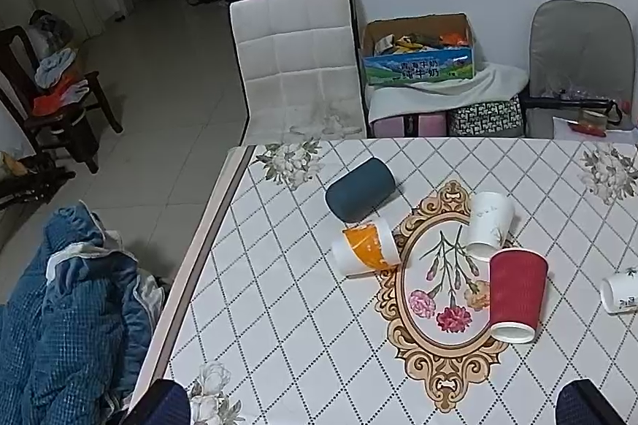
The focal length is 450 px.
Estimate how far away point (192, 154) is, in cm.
215.3
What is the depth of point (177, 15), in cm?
367.1
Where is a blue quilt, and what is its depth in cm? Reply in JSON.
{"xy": [39, 376], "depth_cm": 87.8}
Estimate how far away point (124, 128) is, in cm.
242.2
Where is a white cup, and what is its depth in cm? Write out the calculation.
Pixel: (490, 226)
Edge pixels: (483, 260), (495, 192)
Apparent span = √((495 - 483)² + (260 - 192)²) = 69 px
True span ≈ 10.9 cm
Depth = focal length × true span / apparent span = 450 × 10.9 / 69 = 71.1 cm
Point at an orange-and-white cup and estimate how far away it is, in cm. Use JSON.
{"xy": [366, 248], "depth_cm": 63.8}
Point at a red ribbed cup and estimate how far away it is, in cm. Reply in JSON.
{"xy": [515, 294], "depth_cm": 56.8}
